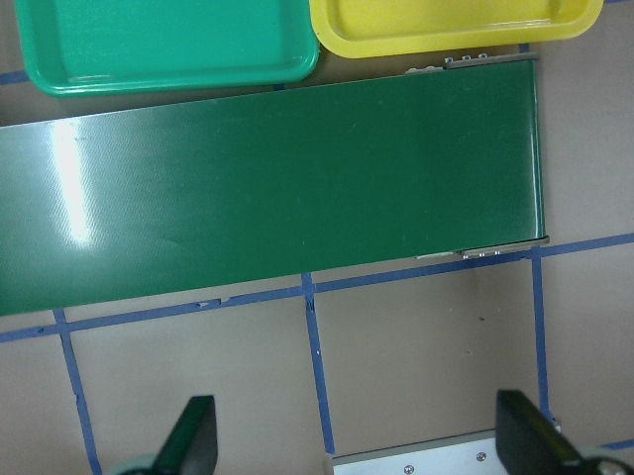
Getting the fingertips onto the yellow tray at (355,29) requires moving 0.021 m to the right, 0.220 m up and 0.292 m forward.
